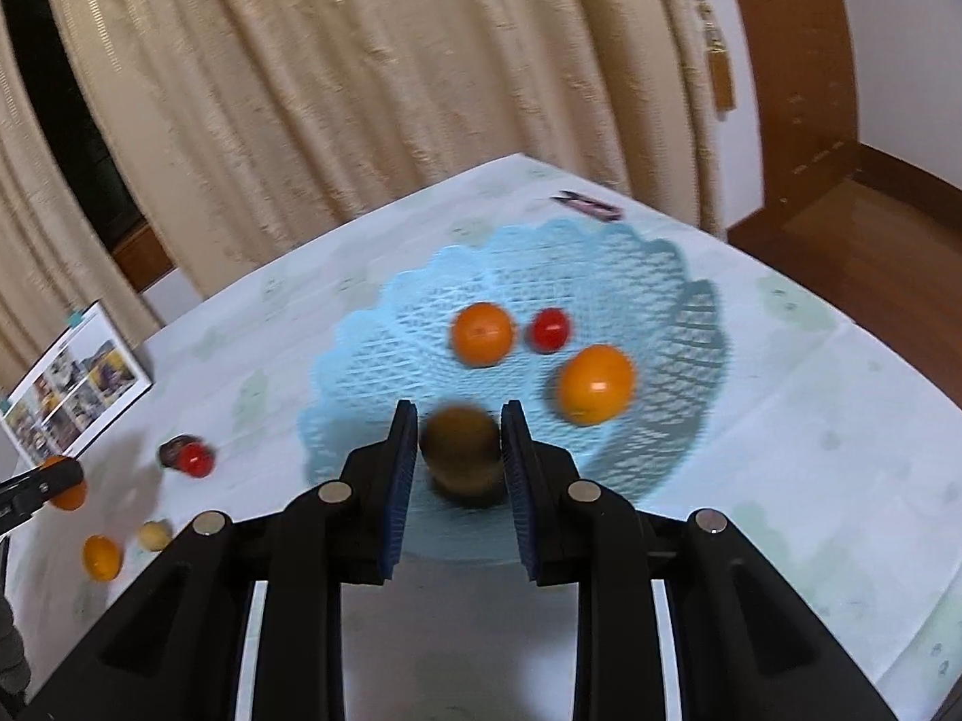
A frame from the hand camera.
Moving from the small tan fruit near (154,535) to the brown kiwi, does the horizontal pixel coordinate increase?

yes

Which direction, right or left, in the image should the small tan fruit near (154,535) be carried to place it onto the small tomato near (550,330)?

right

Is it false that the brown kiwi is closer to the camera than the small tan fruit near (154,535)?

no

Judging sizes from this photo as if everything were the same distance away, would you overestimate or underestimate the size of the small tan fruit near (154,535) relative to the brown kiwi?

underestimate

